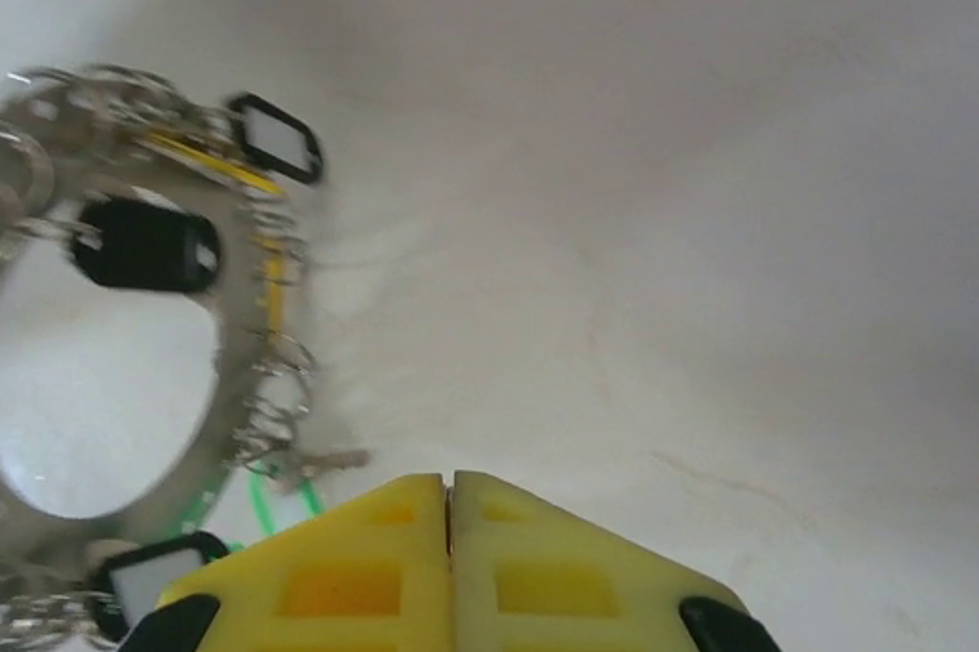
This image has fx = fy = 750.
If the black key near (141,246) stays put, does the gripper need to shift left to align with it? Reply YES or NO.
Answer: YES
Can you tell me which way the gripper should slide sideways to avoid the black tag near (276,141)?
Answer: Right
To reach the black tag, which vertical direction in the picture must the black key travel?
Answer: Up
